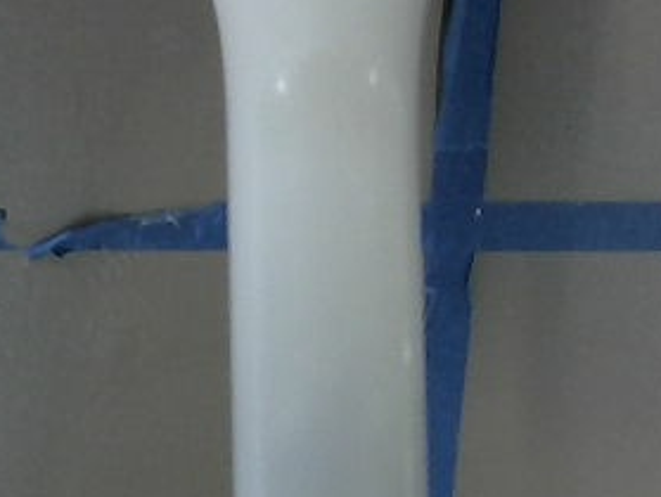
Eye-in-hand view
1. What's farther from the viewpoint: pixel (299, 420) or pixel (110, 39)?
pixel (110, 39)
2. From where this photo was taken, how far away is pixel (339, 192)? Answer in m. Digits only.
0.128
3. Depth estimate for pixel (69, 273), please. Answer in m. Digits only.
0.202
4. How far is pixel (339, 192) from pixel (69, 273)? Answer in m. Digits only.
0.090
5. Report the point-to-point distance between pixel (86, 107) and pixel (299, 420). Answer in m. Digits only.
0.088
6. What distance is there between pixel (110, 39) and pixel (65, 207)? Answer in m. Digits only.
0.032
